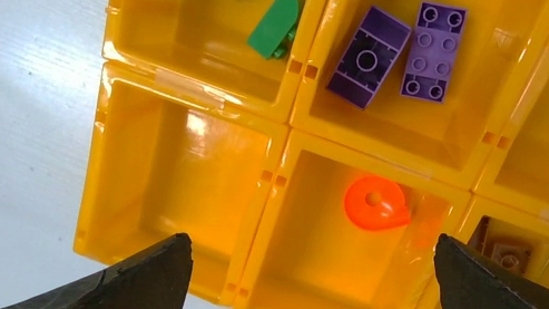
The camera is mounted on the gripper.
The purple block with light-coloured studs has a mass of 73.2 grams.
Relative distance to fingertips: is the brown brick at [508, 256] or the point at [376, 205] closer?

the point at [376, 205]

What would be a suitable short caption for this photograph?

Colorful toy bricks in yellow-orange bins

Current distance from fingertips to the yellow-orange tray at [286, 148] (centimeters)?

12.9 cm

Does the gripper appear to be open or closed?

The gripper appears to be open.

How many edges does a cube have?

Twelve edges

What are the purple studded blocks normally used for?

They are normally joined with other blocks to build toy structures.

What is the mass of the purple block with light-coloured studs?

Its mass is 73.2 grams.

